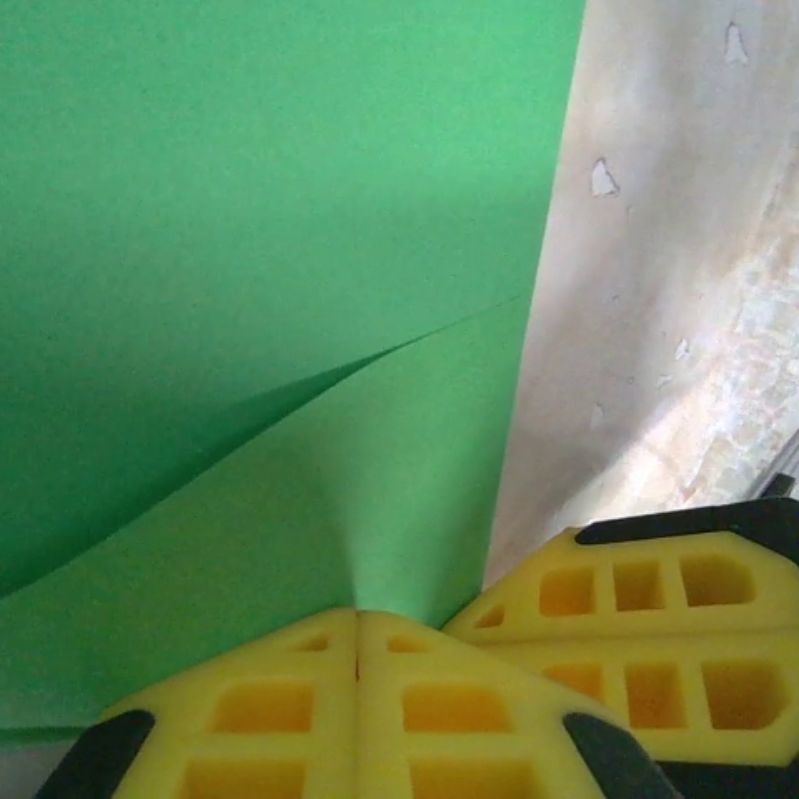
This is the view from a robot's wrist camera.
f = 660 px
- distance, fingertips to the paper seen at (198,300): 5.7 cm
